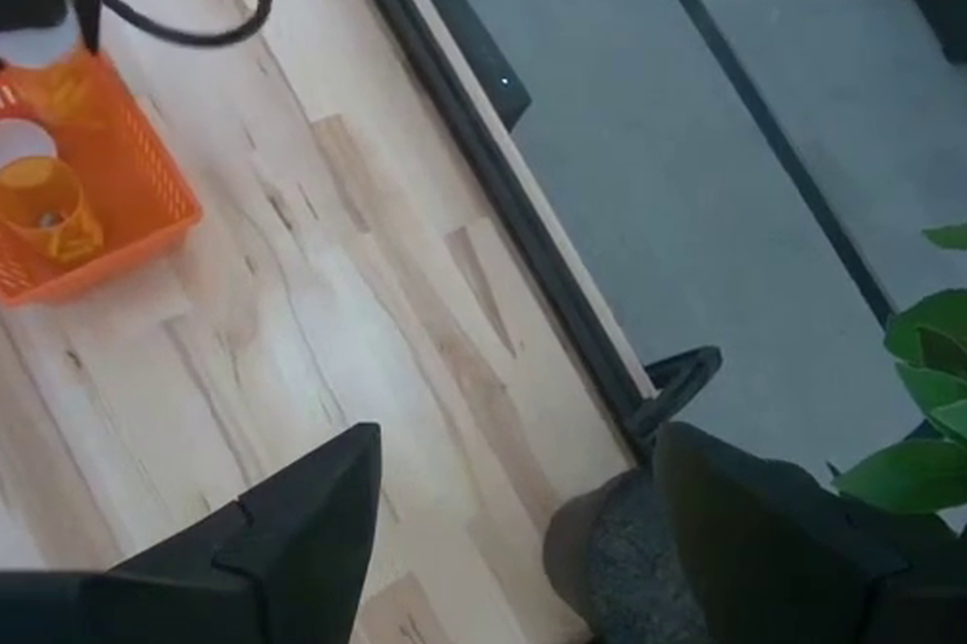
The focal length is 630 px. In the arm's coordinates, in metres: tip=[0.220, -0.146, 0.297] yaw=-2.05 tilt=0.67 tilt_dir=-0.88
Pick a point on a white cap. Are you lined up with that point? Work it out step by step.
White cap: at (29, 47)
Spot straight below the gripper: (332, 483)
Gap right in the picture ≈ -0.170 m
Gap up in the picture ≈ 0.205 m
Picture right, in the arm's axes = (cos(yaw), sin(yaw)) = (cos(-2.05), sin(-2.05)) = (-0.461, -0.887)
Picture up, in the arm's axes = (-sin(yaw), cos(yaw)) = (0.887, -0.461)
Move = gap right × picture right + gap up × picture up = -0.170 × (-0.461, -0.887) + 0.205 × (0.887, -0.461) = (0.260, 0.056) m
Target = tip + move = (0.220, -0.146) + (0.260, 0.056) = (0.480, -0.090) m
Distance to move = √(0.260² + 0.056²) = 0.266 m
Lined up (within 0.02 m)? 0.266 ≥ 0.02, so no
